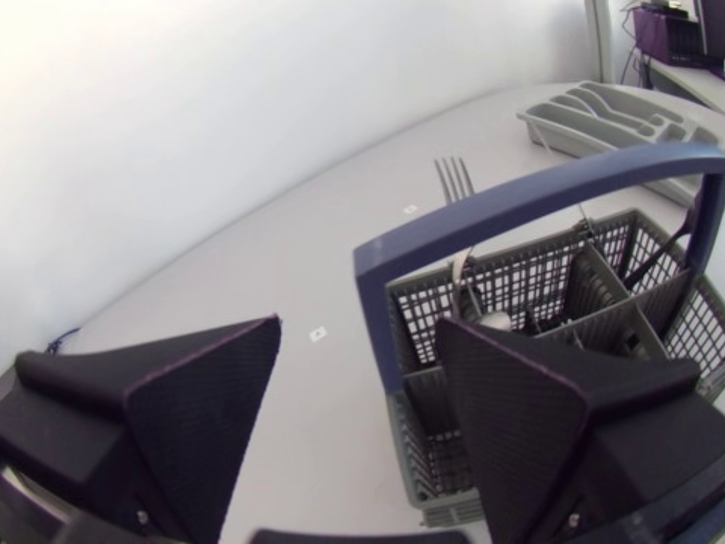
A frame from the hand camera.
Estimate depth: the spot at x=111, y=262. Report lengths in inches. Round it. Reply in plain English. 22 inches.
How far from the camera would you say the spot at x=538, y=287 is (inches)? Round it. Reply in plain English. Somewhere near 10 inches.
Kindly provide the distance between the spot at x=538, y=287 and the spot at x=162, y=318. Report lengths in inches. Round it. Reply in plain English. Just about 21 inches.
